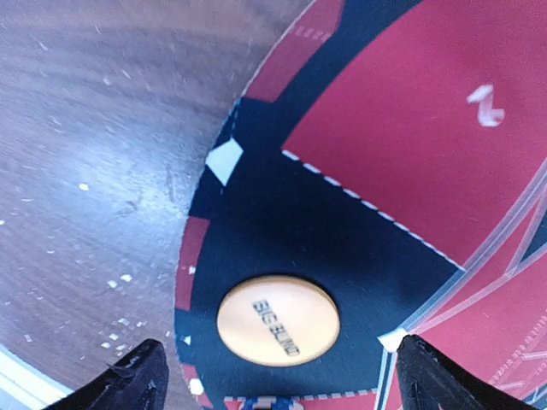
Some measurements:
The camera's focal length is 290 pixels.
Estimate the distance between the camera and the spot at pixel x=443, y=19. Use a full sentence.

The distance between the camera and the spot at pixel x=443, y=19 comes out to 6.7 centimeters.

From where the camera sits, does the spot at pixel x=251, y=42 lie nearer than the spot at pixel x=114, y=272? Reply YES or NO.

YES

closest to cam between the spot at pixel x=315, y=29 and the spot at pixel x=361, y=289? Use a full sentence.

In the comparison between the spot at pixel x=315, y=29 and the spot at pixel x=361, y=289, the closer to the camera is the spot at pixel x=315, y=29.

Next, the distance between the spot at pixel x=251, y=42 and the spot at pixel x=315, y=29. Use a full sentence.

In the real scene, the spot at pixel x=251, y=42 and the spot at pixel x=315, y=29 are separated by 1.9 centimeters, point to point.

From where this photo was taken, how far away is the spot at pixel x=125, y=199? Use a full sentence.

From the look of it, the spot at pixel x=125, y=199 is 9.5 centimeters from the camera.

